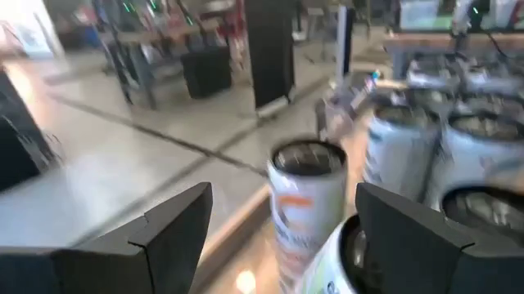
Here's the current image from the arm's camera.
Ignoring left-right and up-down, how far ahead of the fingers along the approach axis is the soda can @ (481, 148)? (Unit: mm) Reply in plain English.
Close to 84 mm.
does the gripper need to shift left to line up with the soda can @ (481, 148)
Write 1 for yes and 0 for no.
0
